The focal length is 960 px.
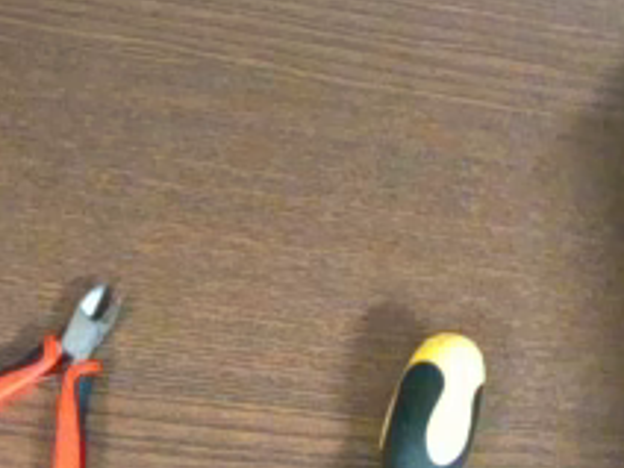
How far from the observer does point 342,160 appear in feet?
1.29

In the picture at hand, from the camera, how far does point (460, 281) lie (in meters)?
0.38

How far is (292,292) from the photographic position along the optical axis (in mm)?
369

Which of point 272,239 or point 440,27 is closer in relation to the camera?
point 272,239

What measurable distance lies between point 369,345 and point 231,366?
0.05m

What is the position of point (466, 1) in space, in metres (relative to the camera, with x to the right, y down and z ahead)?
(0.063, -0.098, 0.429)

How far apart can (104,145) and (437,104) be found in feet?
0.45

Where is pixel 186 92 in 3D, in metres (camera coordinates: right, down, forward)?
(-0.052, -0.057, 0.394)

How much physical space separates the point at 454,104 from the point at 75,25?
161 millimetres

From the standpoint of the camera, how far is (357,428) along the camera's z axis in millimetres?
353

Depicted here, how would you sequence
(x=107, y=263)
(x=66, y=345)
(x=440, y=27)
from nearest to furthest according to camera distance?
1. (x=66, y=345)
2. (x=107, y=263)
3. (x=440, y=27)

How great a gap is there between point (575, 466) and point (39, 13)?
0.914 feet

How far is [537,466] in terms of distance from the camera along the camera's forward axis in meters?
0.36

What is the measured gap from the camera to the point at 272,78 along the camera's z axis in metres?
0.40

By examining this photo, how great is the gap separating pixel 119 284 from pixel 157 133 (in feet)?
0.21

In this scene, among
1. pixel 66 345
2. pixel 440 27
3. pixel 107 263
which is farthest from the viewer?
pixel 440 27

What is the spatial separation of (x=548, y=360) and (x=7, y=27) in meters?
0.26

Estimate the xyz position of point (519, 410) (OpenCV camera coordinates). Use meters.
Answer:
(0.076, 0.066, 0.365)

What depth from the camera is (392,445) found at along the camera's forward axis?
33.0 centimetres

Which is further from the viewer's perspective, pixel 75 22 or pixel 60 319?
pixel 75 22

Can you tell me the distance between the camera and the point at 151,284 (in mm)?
362

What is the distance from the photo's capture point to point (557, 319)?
1.249 ft
